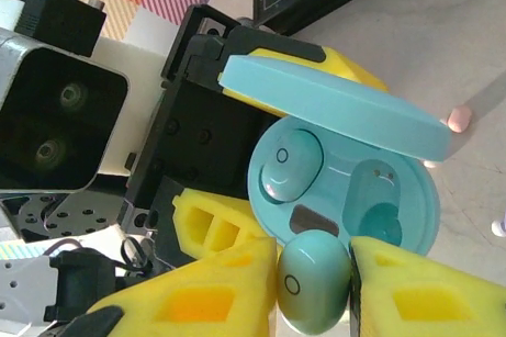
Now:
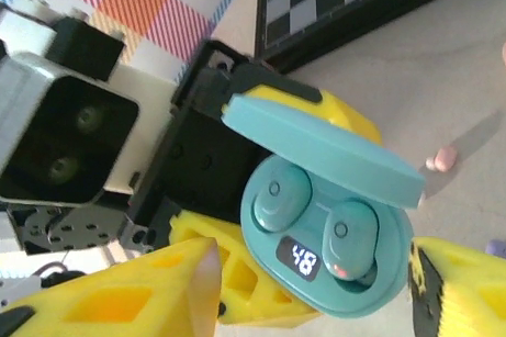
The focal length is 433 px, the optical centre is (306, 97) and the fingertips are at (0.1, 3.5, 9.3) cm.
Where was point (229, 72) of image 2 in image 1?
[222, 38]
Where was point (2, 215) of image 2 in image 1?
out of view
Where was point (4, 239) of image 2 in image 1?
out of view
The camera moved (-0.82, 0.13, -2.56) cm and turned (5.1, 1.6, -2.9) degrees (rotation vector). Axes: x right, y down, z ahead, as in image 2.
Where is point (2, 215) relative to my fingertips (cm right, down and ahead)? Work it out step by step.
Same point in image 1: out of view, so can't triangulate
Depth ≈ 26.1 cm
Right of the camera ≈ -18.6 cm
Down from the camera ≈ 7.3 cm
From the fingertips = (right, down, depth) - fingertips = (-18.6, 7.3, 26.1) - (0.1, 3.5, 9.3) = (-18.7, 3.8, 16.8) cm
Is that point where the fingertips would close? no
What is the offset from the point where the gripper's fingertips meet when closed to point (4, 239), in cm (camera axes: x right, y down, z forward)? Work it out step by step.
Same point in image 1: out of view, so can't triangulate
Depth ≈ 26.6 cm
Right of the camera ≈ -18.8 cm
Down from the camera ≈ 8.9 cm
From the fingertips = (right, down, depth) - fingertips = (-18.8, 8.9, 26.6) - (0.1, 3.5, 9.3) = (-18.9, 5.4, 17.3) cm
Is that point where the fingertips would close? no
